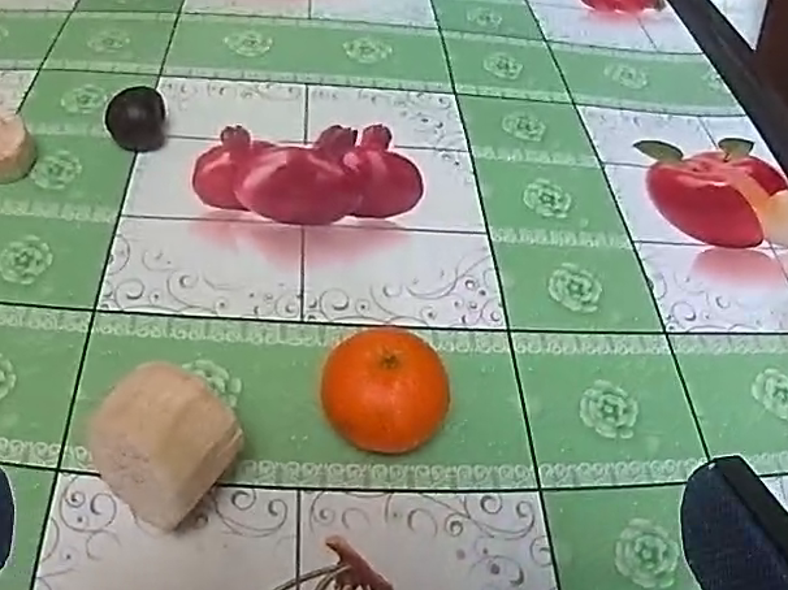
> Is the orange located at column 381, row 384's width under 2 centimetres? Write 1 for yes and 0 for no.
0
